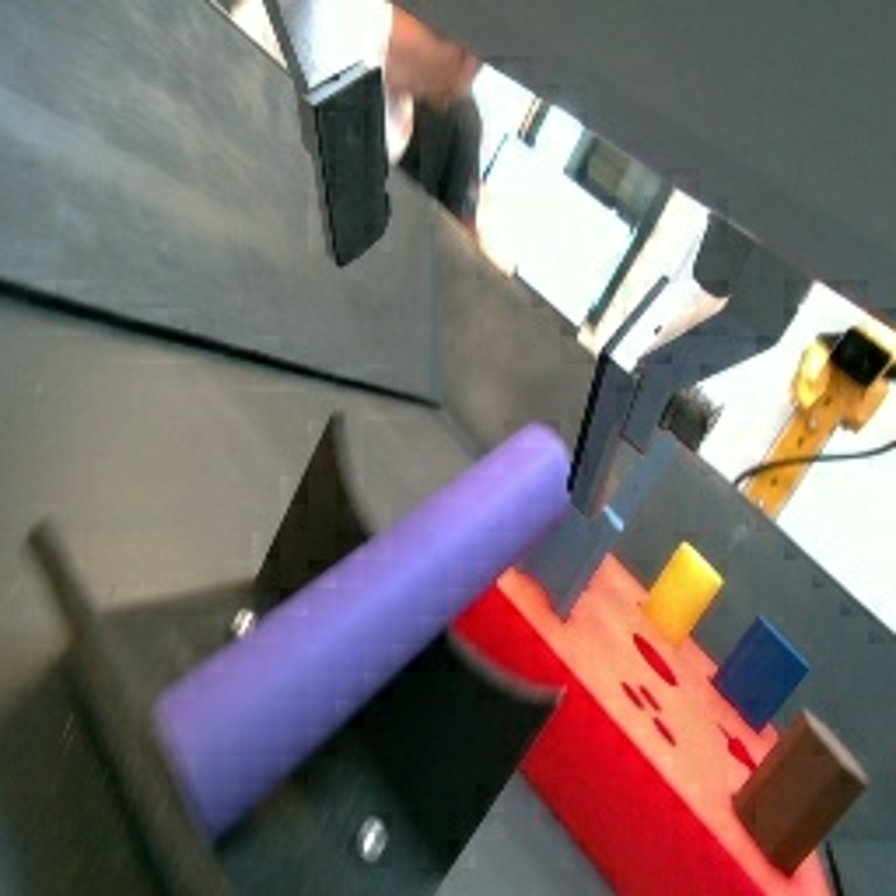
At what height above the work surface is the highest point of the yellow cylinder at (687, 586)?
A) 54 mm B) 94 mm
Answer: B) 94 mm
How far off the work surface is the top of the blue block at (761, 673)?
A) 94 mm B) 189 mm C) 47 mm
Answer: A) 94 mm
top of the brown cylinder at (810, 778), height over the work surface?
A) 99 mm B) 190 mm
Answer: A) 99 mm
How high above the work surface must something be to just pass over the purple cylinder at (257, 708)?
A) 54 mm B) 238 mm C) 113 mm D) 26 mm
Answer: C) 113 mm
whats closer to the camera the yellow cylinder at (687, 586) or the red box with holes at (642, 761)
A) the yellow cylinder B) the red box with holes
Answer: B) the red box with holes
